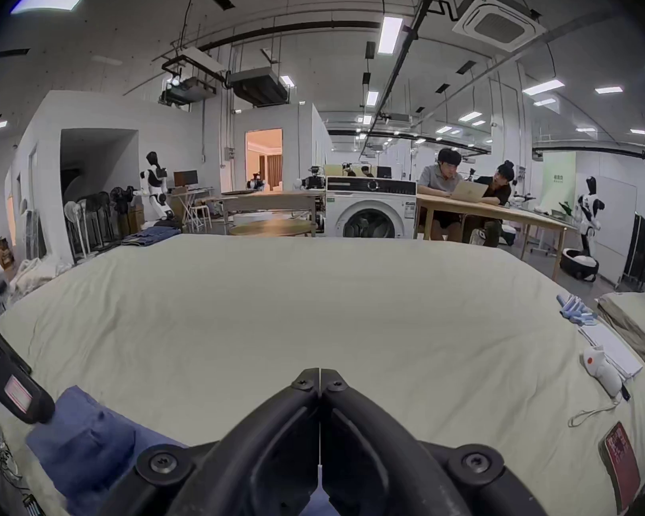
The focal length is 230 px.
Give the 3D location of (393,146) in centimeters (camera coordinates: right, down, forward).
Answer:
(244.6, -388.0, 703.3)

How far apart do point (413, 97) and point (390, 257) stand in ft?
28.705

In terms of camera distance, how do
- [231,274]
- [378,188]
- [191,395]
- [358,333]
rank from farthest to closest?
[378,188]
[231,274]
[358,333]
[191,395]

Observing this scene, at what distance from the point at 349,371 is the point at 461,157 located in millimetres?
2231

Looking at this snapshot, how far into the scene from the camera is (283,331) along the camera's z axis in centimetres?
35.9

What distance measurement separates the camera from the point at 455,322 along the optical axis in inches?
14.75

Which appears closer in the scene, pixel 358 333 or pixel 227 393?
pixel 227 393

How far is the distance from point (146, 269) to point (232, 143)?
6342 millimetres

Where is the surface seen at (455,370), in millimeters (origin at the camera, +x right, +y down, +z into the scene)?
(193, 158, 262)

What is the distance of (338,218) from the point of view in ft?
4.669

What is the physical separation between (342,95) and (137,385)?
8870 millimetres

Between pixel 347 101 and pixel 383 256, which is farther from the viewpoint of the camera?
pixel 347 101

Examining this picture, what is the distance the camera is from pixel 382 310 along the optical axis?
42.4 cm

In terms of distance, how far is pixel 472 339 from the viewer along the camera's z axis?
1.057 feet

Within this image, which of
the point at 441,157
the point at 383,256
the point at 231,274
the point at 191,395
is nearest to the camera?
the point at 191,395

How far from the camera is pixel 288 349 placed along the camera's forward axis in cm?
31.4

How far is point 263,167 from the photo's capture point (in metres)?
6.302

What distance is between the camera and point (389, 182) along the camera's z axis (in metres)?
1.317

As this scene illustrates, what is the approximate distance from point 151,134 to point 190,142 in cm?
135.3

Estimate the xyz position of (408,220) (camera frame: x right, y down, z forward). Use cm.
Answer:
(55.3, -24.7, 137.7)

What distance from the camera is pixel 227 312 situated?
1.319ft

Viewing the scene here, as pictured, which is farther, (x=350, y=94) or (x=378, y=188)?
(x=350, y=94)

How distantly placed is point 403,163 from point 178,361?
27.096 ft
